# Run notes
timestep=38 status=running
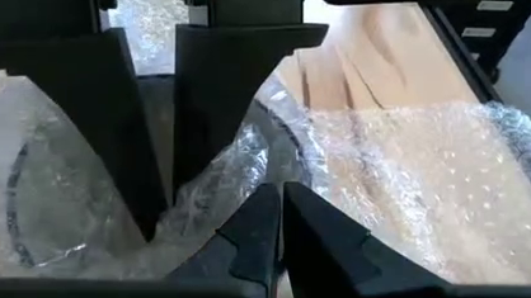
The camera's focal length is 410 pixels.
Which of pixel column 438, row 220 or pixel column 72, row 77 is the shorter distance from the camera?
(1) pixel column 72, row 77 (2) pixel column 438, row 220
(1)
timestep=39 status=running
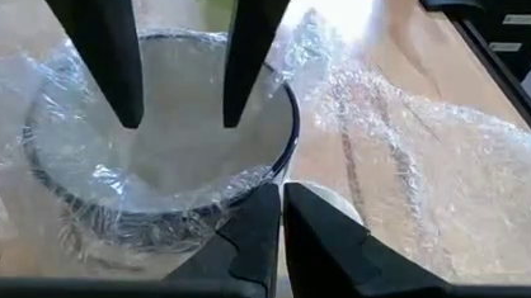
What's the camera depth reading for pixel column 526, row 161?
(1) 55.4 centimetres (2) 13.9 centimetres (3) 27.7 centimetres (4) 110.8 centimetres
(3)
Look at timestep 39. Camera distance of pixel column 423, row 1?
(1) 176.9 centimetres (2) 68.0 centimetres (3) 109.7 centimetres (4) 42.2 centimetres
(4)
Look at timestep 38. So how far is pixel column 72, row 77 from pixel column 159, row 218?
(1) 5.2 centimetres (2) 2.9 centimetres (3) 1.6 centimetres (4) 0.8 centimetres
(1)
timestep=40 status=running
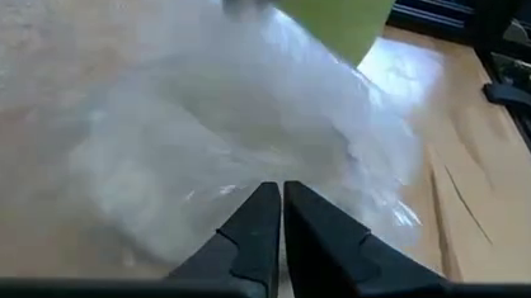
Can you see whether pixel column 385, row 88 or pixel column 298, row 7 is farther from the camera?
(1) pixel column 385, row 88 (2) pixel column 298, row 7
(1)
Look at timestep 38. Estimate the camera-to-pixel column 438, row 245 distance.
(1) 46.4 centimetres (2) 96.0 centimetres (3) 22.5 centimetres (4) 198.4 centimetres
(3)
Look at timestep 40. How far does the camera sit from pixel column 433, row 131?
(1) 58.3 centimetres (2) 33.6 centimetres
(2)
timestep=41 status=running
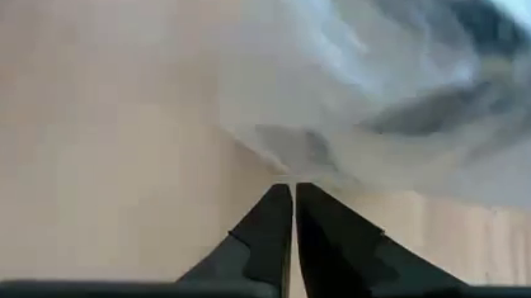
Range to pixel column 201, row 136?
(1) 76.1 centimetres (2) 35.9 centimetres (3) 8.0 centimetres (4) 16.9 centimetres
(4)
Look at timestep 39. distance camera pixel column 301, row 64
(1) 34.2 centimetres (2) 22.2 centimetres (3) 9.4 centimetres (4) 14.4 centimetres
(1)
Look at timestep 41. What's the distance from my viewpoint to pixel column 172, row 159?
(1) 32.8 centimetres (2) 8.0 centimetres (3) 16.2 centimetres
(3)
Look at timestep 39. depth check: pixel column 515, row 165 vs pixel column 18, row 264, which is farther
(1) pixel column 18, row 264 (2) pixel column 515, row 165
(2)
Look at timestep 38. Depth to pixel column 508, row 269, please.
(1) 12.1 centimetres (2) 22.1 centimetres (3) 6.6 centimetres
(2)
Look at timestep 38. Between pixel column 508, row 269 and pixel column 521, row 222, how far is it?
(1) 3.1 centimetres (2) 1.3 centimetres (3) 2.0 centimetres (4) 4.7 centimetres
(1)
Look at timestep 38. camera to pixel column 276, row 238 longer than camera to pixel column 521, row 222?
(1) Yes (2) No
(2)
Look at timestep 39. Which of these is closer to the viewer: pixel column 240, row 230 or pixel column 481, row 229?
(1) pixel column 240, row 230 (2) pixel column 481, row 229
(1)
